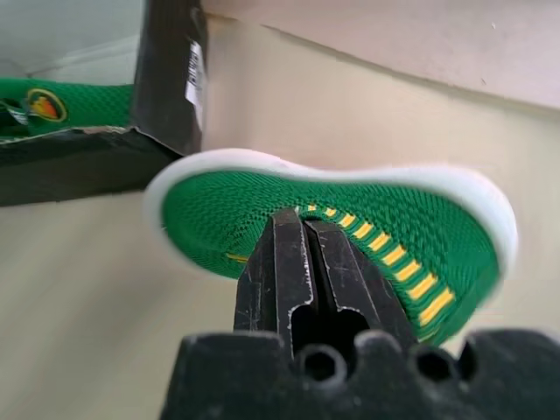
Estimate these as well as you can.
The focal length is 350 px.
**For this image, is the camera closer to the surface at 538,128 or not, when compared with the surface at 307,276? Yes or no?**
no

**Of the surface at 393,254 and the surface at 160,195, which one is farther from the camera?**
the surface at 160,195

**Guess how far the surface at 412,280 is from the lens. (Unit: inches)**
3.6 inches

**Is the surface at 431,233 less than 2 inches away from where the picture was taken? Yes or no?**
no

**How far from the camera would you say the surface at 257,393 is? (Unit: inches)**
1.8 inches

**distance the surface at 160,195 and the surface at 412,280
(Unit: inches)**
3.6 inches

